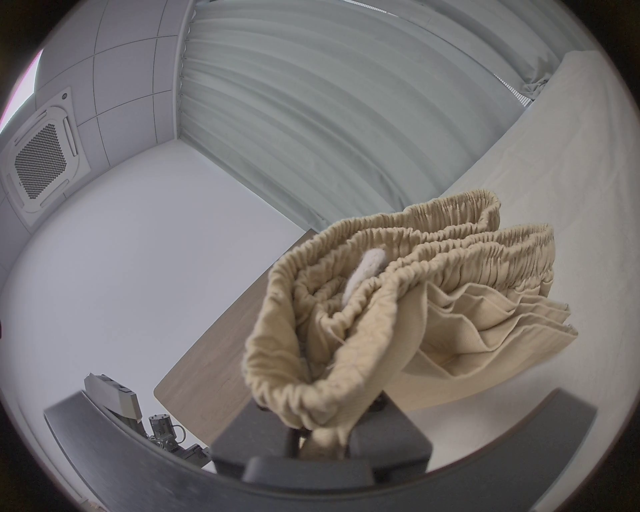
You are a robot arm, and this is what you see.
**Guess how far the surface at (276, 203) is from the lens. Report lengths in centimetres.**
Depth: 136.6 centimetres.

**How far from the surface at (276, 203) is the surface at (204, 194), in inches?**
Around 25.5 inches.

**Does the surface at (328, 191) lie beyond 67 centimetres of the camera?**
yes

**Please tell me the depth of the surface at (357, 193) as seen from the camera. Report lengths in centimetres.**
That's 104.2 centimetres.

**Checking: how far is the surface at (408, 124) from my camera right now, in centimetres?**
Close to 65.2 centimetres.

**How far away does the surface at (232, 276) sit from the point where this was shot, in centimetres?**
That's 102.8 centimetres.

